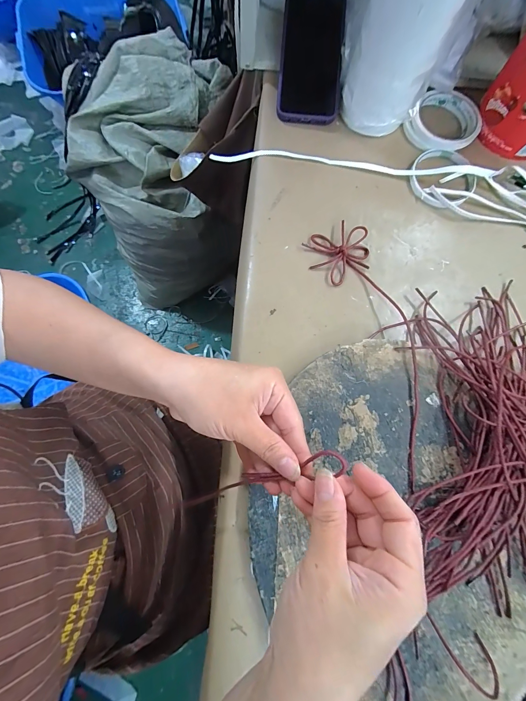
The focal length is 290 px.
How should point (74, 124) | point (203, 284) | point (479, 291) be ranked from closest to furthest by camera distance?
point (479, 291), point (74, 124), point (203, 284)

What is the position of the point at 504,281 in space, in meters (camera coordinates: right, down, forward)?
(0.283, -0.079, 0.353)

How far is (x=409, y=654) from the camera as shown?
0.819ft

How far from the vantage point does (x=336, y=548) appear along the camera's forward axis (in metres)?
0.159

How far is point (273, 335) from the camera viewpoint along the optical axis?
12.86 inches

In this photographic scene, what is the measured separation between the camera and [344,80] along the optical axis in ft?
1.211

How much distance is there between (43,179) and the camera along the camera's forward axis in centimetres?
106.6

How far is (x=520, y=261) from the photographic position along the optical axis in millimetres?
357

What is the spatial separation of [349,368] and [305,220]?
188mm

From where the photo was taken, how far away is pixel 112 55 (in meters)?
0.678

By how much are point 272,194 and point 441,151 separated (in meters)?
0.224

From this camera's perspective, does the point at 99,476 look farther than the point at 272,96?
No

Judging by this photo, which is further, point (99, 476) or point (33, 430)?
point (99, 476)

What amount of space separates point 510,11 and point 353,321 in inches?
17.93

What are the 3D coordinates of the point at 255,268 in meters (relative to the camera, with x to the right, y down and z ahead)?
(-0.010, -0.096, 0.347)

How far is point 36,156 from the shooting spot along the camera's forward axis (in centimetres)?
107.2

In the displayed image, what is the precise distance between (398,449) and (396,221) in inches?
10.59

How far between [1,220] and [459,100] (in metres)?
1.322

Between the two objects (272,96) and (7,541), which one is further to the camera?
(272,96)

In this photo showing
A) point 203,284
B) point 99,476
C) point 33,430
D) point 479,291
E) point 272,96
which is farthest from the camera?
point 203,284

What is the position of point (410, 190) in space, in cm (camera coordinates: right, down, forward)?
(18.4, -19.9, 37.6)

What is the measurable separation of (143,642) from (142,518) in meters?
0.169

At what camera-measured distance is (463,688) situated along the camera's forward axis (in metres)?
0.245
